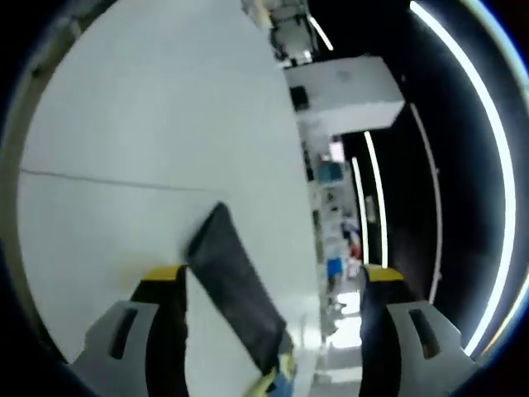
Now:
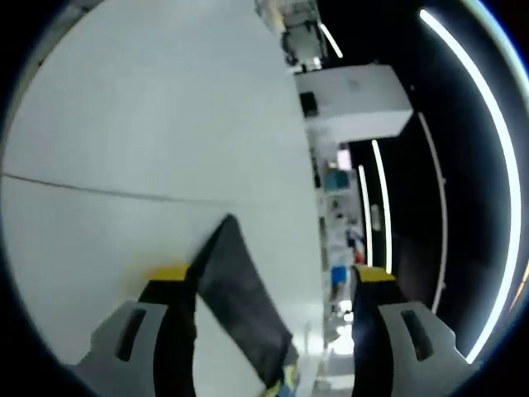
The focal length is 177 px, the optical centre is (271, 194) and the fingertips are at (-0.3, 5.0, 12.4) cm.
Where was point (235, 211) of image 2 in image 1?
[226, 200]
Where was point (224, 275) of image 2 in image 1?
[217, 255]
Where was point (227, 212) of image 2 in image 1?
[218, 201]
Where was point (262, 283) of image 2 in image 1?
[255, 271]
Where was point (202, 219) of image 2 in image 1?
[195, 207]
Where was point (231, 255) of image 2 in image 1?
[222, 238]
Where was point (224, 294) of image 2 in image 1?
[218, 275]
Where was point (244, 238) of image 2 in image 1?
[235, 225]
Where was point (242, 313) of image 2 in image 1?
[236, 294]
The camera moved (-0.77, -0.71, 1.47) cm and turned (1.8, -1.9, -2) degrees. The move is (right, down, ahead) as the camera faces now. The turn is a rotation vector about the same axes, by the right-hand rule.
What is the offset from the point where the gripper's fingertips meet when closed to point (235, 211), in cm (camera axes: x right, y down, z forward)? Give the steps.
Match in image 1: (226, 200)
Lens distortion: small
With the camera's turn undone = (226, 200) rotated by (-1.8, 1.9, 2) degrees = (232, 204)
Shift in y = 204 - 211 = -7 px, too small to triangulate
Depth ~ 19.4 cm
Right of the camera = (x - centre x) * depth / focal length = (235 - 271) * 19.4 / 177 = -3.9 cm
Down from the camera = (y - centre y) * depth / focal length = (211 - 194) * 19.4 / 177 = 1.9 cm
From the fingertips = (right, down, depth) - fingertips = (-3.9, 1.9, 19.4) - (-0.3, 5.0, 12.4) = (-3.6, -3.1, 7.0) cm
Is that point where the fingertips would close? no
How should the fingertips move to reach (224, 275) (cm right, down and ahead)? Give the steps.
Match in image 1: (217, 255)
Lens distortion: too large to triangulate
Depth ~ 15.4 cm
Right of the camera ~ -4.6 cm
Down from the camera ~ 7.8 cm
From the fingertips = (right, down, depth) - fingertips = (-4.6, 7.8, 15.4) - (-0.3, 5.0, 12.4) = (-4.3, 2.8, 3.0) cm
Is that point where the fingertips would close? no
